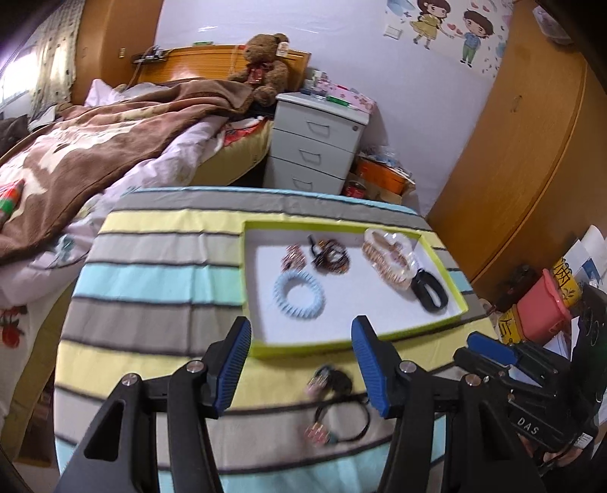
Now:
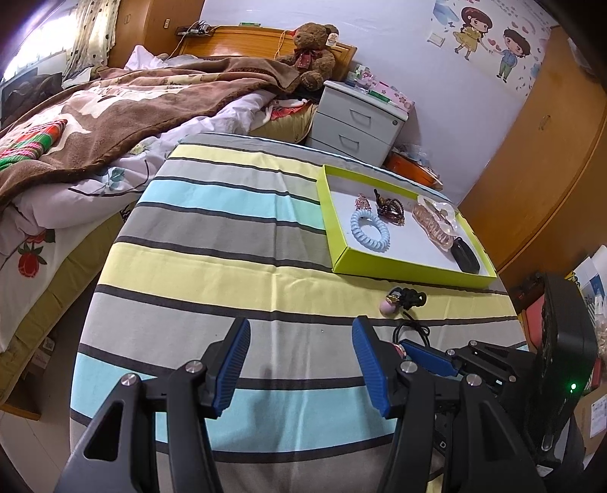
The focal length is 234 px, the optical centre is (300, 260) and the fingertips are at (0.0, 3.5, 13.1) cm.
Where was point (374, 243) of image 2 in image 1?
[302, 311]
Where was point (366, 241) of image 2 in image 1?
[292, 311]
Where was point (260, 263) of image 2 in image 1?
[175, 356]
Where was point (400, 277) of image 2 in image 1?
[333, 346]
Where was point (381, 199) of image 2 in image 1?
[318, 245]
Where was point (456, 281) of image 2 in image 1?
[413, 332]
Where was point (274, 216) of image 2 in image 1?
[190, 298]
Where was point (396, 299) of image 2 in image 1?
[323, 380]
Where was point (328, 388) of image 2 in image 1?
[248, 473]
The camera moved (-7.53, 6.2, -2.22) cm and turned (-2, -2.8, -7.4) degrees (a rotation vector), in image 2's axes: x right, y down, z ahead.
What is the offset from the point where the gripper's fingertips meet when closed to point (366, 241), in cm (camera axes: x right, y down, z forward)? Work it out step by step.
Match in image 1: (292, 311)
Lens distortion: small
Corrected for the turn = (292, 311) rotated by (2, 2.8, 7.4) degrees = (297, 302)
Disparity in x = 297 - 366 = -69 px
Pixels from centre = 297 - 300 = -3 px
Depth = (focal length * move right - pixels from centre * move ahead) / disparity = (234 * (-7.53) - (-3) * (-2.22)) / (-69) = (-1762.02 - 6.66) / (-69) = -1768.68 / (-69) = 25.6 cm
Right of the camera ~ 7.5 cm
Down from the camera ~ -2.2 cm
From the fingertips = (right, down, depth) - fingertips = (7.5, -2.2, 25.6) - (0.0, 3.5, 13.1) = (7.5, -5.7, 12.5) cm
Between the fingers? no
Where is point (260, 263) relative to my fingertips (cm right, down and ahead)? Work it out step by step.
Match in image 1: (175, 356)
Lens distortion: too large to triangulate
Depth by eye ~ 19.9 cm
Right of the camera = (x - centre x) * depth / focal length = (260 - 300) * 19.9 / 234 = -3.4 cm
Down from the camera = (y - centre y) * depth / focal length = (263 - 260) * 19.9 / 234 = 0.3 cm
From the fingertips = (right, down, depth) - fingertips = (-3.4, 0.3, 19.9) - (0.0, 3.5, 13.1) = (-3.4, -3.2, 6.8) cm
Between the fingers? no
